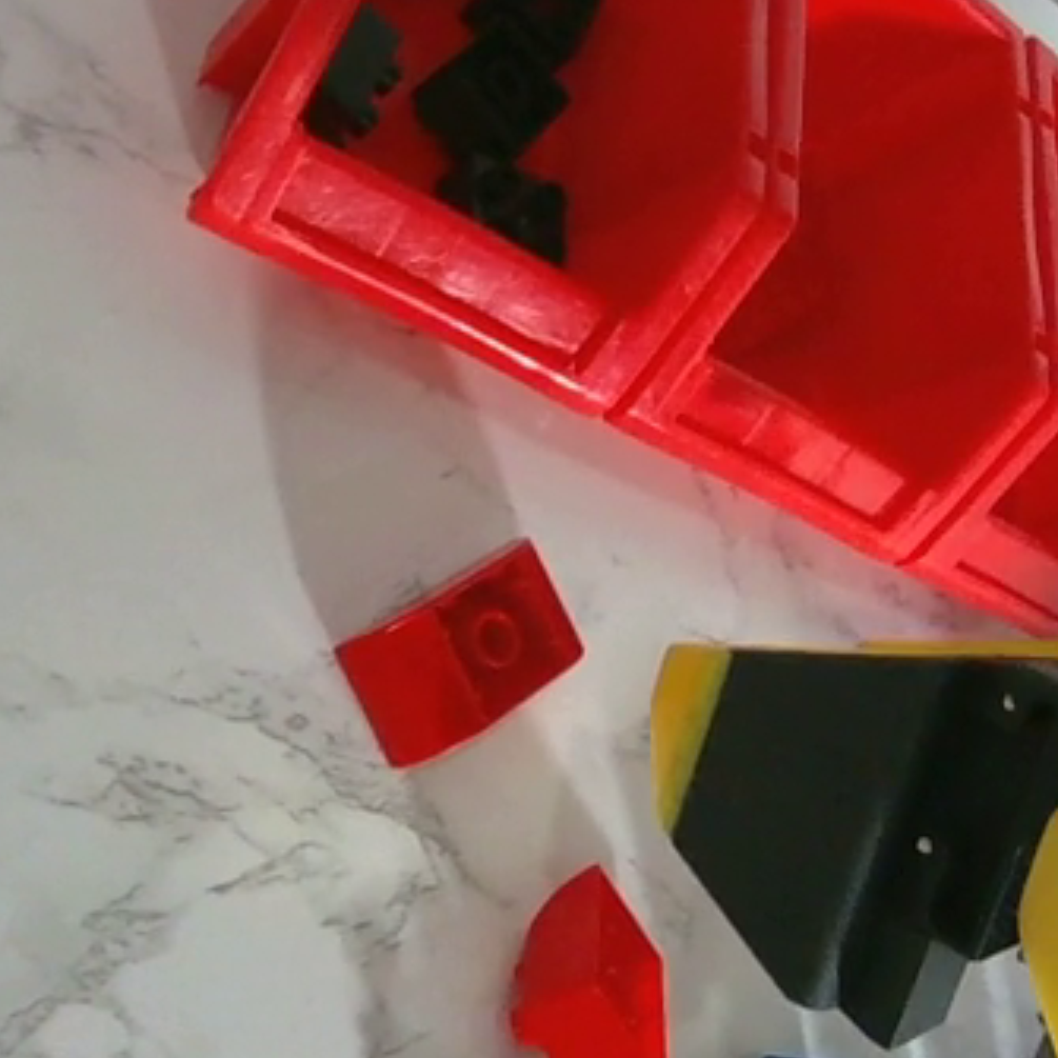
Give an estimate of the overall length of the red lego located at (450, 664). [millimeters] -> Approx. 56 mm.
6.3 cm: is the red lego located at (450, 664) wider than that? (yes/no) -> No.
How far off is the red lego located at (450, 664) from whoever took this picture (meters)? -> Approx. 0.279 m.
